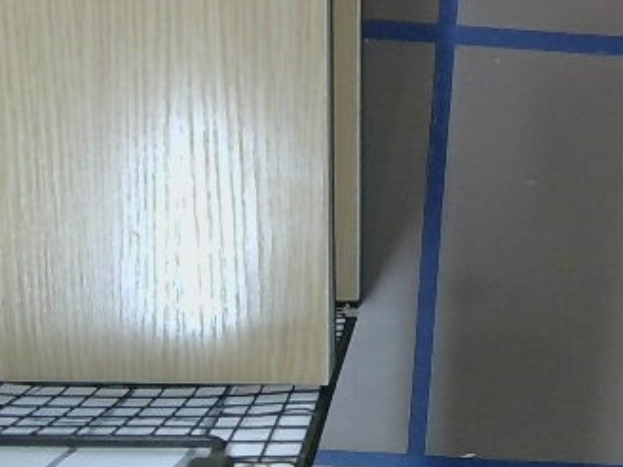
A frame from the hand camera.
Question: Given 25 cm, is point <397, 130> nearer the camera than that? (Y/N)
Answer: N

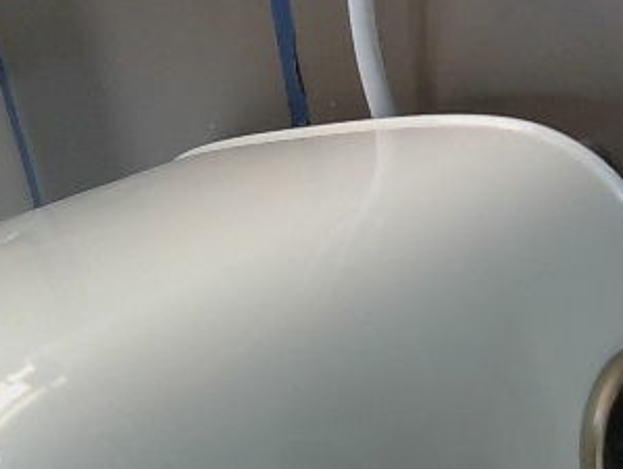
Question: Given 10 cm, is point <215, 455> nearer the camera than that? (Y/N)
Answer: N

